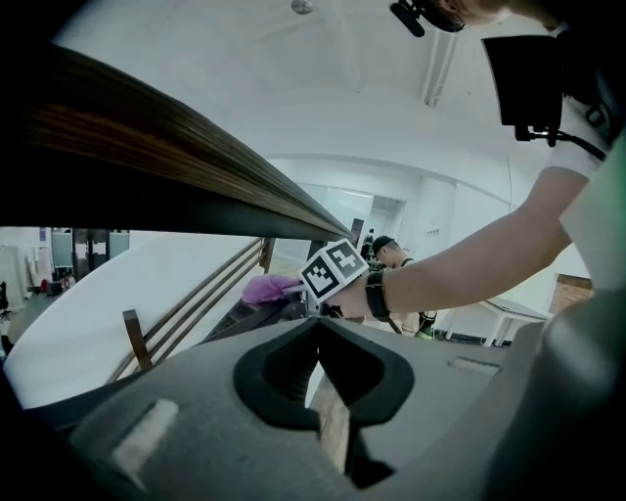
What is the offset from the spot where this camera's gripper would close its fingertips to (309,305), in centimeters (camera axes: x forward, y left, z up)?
(15.0, 1.8, -5.9)

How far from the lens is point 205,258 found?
1.471m

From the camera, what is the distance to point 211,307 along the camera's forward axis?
1.589 metres

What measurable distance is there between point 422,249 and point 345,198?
228.7cm

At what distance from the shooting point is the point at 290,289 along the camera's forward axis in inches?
13.09

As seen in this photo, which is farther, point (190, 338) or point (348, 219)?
point (348, 219)

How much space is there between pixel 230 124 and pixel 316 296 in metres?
4.386

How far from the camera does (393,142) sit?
5.459ft

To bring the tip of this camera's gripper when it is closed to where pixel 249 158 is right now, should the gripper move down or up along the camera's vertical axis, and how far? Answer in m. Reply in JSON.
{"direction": "up", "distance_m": 0.124}

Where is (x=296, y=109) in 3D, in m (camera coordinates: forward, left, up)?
(2.135, 0.334, 2.491)

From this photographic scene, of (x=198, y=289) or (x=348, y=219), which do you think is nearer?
(x=198, y=289)

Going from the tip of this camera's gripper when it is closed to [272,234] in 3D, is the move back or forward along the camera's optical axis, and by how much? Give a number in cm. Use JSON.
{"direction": "forward", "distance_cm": 9.1}

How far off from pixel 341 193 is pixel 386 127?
221.4 centimetres

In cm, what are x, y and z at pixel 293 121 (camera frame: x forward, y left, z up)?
(216.4, 37.5, 218.3)

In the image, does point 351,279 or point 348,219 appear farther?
point 348,219

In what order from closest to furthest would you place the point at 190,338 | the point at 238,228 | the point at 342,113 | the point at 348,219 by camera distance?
the point at 238,228, the point at 190,338, the point at 342,113, the point at 348,219

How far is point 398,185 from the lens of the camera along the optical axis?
328.8cm

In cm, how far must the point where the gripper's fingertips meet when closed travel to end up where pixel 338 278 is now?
10.4

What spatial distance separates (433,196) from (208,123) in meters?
3.228

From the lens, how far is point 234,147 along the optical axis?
93 mm

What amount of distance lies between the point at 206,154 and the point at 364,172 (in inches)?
162.52

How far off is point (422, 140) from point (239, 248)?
2.963 metres

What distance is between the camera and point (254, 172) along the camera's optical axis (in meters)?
0.112

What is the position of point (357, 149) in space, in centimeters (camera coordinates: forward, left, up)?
(183.3, -59.8, 134.9)

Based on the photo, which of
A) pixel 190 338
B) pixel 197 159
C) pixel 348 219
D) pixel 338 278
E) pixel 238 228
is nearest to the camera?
pixel 197 159

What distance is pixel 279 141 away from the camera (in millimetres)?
2261

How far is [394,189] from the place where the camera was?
333.4cm
